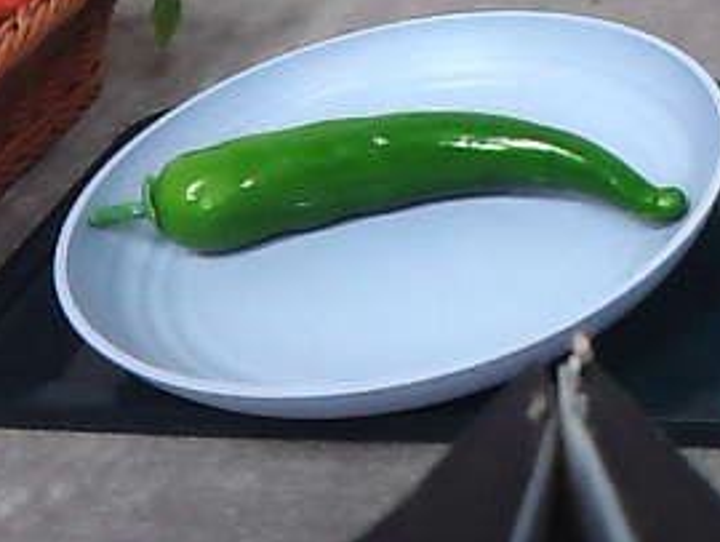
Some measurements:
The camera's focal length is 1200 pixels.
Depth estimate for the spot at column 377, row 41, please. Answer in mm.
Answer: The spot at column 377, row 41 sits about 434 mm away.
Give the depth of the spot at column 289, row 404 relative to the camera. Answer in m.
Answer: I'd estimate 0.293 m.
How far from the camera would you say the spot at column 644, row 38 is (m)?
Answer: Depth: 0.377 m.
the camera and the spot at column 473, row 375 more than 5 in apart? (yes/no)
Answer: Yes.
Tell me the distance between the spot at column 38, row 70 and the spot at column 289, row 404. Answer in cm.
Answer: Looks like 21.5 cm.
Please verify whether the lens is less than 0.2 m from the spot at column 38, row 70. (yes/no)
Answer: No.
